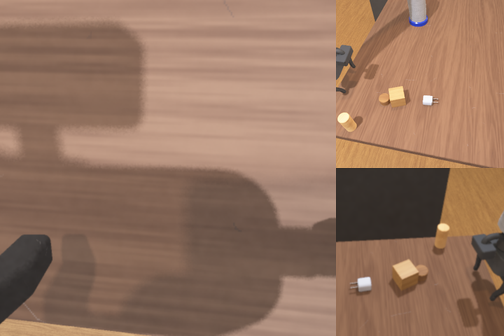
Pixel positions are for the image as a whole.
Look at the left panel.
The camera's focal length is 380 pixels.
Question: depth from camera for the spot at pixel column 125, row 103
(in inches)
Answer: 5.4

Question: Estimate depth: the spot at pixel column 213, row 32. (in inches)
Answer: 5.2

Question: Give me the depth of the spot at pixel column 45, row 302. (in inches)
Answer: 5.8

Question: Compute the depth of the spot at pixel column 217, row 333 in camera coordinates. (in inches)
Answer: 5.4

Question: Is the spot at pixel column 54, row 165 in excess of 8 in from the lens? Answer yes or no.
Answer: No

